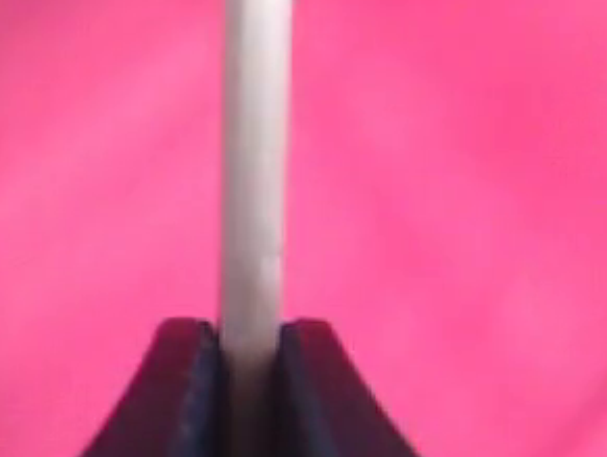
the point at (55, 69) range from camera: 0.264 metres
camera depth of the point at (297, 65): 0.271 metres
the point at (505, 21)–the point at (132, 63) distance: 0.101 metres
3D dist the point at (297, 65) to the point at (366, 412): 0.184 metres
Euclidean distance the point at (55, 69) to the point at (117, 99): 0.018 metres
